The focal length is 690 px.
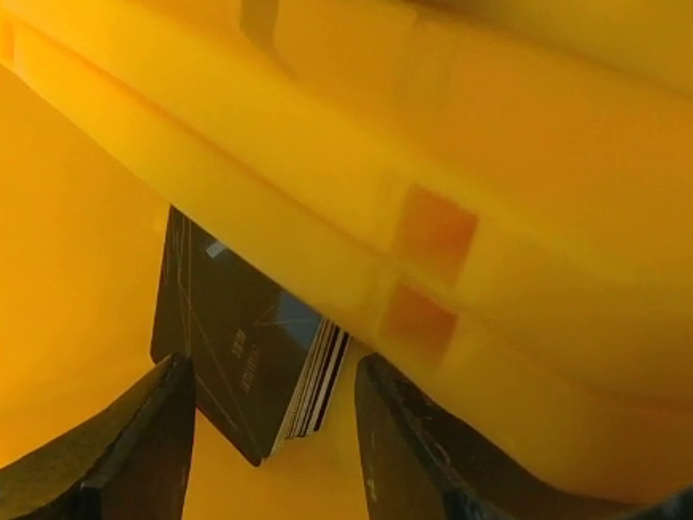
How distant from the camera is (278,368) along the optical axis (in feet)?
0.533

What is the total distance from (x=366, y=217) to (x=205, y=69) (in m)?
0.030

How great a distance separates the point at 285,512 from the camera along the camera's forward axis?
6.74 inches

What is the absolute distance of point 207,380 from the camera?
0.176 m

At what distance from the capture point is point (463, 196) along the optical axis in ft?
0.245

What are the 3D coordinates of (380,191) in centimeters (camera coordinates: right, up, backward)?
(0.4, 0.8, -8.0)

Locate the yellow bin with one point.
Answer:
(584, 135)

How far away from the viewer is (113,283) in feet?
0.596

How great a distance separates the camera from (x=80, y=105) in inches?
4.20

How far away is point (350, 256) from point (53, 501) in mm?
44

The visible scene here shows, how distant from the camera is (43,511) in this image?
6.3 cm

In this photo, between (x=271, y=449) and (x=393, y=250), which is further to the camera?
(x=271, y=449)

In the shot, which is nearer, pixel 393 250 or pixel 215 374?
pixel 393 250

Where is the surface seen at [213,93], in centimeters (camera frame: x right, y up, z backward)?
(-1.8, 2.2, -9.0)

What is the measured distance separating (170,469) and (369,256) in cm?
5.5

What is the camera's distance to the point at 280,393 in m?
0.164

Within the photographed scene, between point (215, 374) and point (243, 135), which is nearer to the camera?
point (243, 135)
